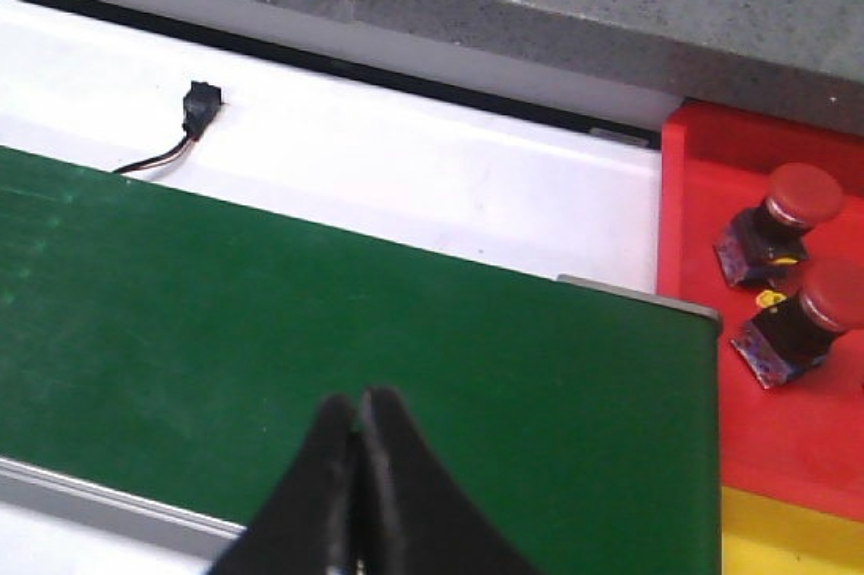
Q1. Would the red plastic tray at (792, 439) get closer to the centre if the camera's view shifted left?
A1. no

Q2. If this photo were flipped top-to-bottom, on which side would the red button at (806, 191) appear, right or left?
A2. right

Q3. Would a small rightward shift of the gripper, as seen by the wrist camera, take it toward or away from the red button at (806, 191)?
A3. toward

